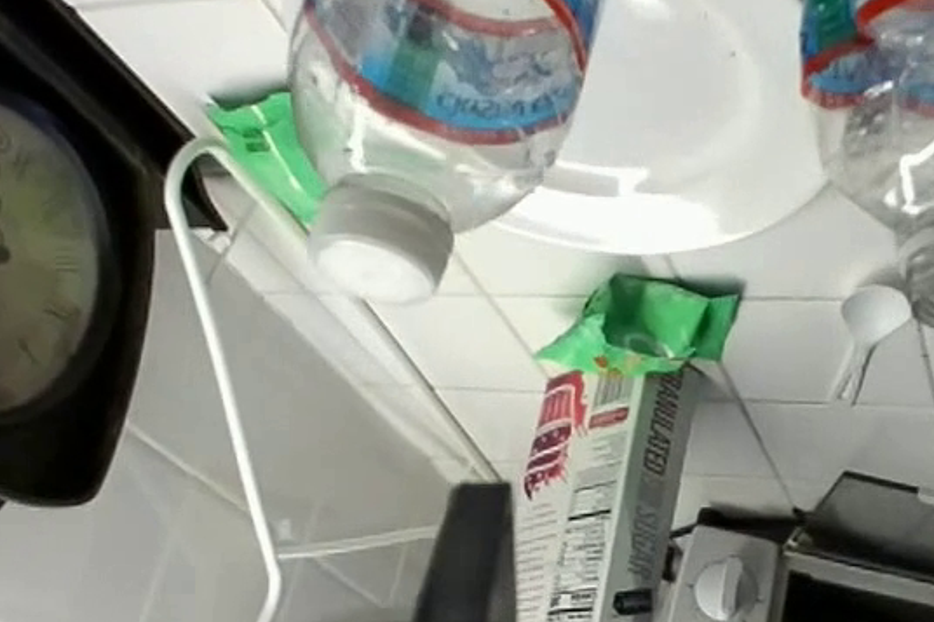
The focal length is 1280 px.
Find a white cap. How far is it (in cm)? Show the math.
Position in the image: (377, 232)
Endpoints: (316, 221), (443, 271)
Apparent size = sqrt((443 - 316)**2 + (271 - 221)**2) = 136 px
Physical size ~ 2.7 cm
Distance = focal length * physical size / apparent size = 1280 * 2.7 / 136 = 25.4 cm
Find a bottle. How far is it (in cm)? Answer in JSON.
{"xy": [439, 46], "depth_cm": 26.1}
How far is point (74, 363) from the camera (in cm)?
55.3
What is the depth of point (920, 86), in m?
0.236
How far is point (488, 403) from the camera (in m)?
0.819
